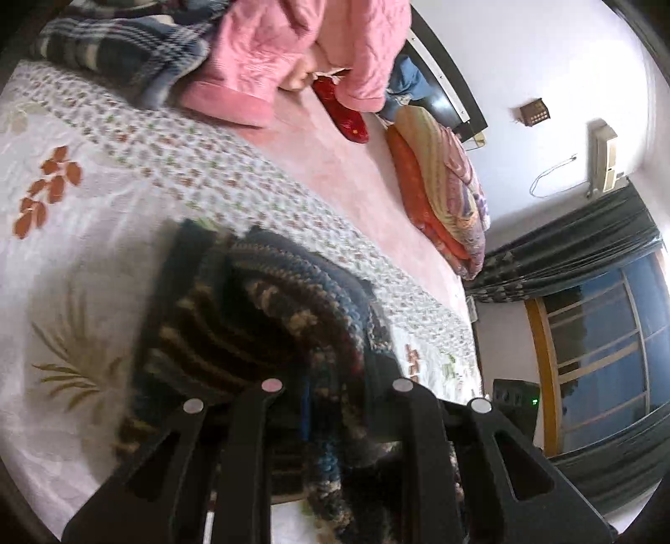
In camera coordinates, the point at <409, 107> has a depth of 0.9 m.
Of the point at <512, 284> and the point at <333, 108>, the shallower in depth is the point at <333, 108>.
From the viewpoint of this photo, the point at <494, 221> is 2.5 m away.
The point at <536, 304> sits 2.0 m from the camera.
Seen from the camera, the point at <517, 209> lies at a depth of 2.2 m.
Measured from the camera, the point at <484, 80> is 1.1 m away.
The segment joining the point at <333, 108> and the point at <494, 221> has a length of 2.5 m.
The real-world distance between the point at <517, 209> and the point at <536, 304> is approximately 1.0 m.
